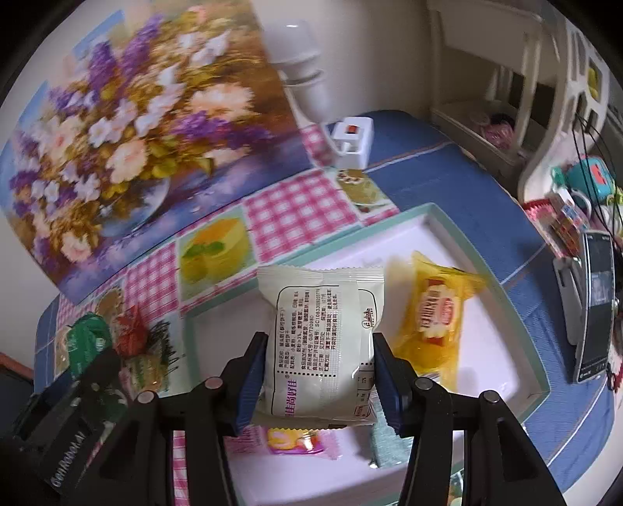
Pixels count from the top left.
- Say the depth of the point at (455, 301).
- approximately 15.4 centimeters
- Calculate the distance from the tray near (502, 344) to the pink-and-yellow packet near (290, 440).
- approximately 20.6 centimeters
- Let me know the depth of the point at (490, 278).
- approximately 17.9 centimeters
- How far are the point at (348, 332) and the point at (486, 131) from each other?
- approximately 56.6 centimeters
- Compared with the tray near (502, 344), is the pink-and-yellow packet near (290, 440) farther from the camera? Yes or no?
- no
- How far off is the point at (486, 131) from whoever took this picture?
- approximately 36.1 centimeters
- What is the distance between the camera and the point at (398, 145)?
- approximately 33.0 centimeters
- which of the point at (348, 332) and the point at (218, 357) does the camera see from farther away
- the point at (218, 357)
